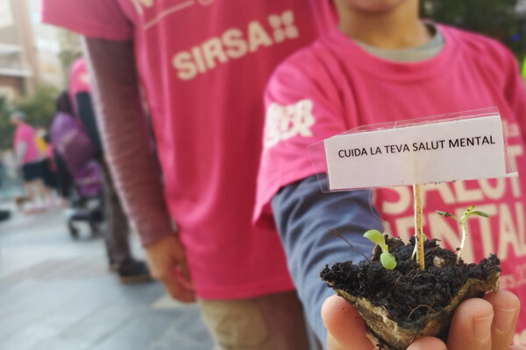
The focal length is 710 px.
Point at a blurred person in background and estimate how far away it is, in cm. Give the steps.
Pixel: (111, 193)
Endpoints: (74, 60), (132, 281)
Size in the image = sqrt((132 - 74)^2 + (281 - 60)^2) = 228 px
True size: about 137.7 cm
Depth = focal length * true size / size in the image = 710 * 137.7 / 228 = 428.8 cm
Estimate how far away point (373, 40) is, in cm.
131.5
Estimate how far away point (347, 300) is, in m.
0.886
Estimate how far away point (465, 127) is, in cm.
84.6
